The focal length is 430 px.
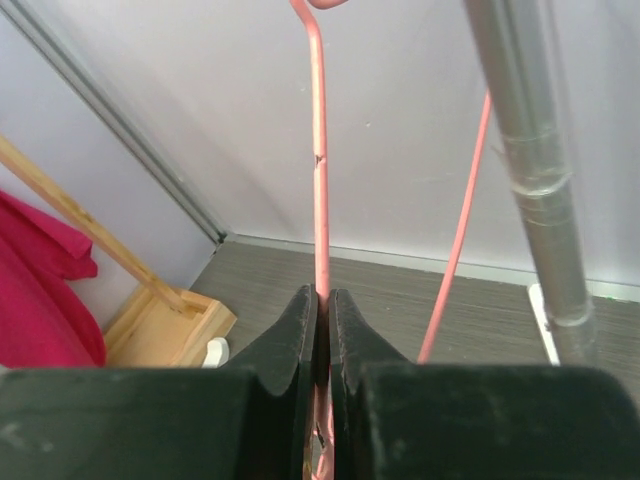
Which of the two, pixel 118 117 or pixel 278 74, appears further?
pixel 118 117

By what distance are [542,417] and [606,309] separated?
1.761 feet

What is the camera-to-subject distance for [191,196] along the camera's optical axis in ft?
2.875

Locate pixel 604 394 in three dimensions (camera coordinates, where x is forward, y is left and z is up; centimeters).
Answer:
(3.3, -2.2, -1.2)

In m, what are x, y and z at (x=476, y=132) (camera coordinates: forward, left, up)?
(0.442, -0.161, 0.110)

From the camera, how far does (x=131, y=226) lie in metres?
0.816

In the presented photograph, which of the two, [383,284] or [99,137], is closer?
[383,284]

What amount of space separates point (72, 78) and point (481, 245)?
0.677 meters

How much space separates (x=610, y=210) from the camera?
42.8 cm

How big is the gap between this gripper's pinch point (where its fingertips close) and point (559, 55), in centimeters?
32.6

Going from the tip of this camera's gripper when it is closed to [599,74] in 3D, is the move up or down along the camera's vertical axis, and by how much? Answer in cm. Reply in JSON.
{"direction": "up", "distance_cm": 15.4}

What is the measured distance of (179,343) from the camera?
0.740 m

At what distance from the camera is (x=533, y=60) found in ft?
0.458

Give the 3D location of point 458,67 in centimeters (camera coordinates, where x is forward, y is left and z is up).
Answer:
(39.9, -12.9, 16.0)

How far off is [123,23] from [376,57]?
14.35 inches

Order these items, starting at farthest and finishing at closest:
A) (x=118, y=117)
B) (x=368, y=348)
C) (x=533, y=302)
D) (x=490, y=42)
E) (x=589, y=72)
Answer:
(x=118, y=117) > (x=533, y=302) > (x=589, y=72) > (x=490, y=42) > (x=368, y=348)

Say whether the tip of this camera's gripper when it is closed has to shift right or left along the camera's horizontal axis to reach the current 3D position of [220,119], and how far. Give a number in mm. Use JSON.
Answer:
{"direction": "left", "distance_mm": 146}

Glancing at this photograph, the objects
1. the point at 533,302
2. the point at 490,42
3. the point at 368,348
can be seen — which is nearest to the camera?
the point at 368,348

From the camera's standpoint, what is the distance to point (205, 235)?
3.084ft

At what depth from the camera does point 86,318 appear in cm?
69.8

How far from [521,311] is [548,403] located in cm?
53.7

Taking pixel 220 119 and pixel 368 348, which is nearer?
pixel 368 348

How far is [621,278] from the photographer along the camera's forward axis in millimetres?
480

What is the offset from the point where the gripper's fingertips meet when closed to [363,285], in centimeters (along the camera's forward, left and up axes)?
(50.5, -6.5, -4.9)

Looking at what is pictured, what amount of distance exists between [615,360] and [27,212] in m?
0.789

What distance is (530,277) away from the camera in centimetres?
53.2

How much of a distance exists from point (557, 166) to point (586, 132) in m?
0.270
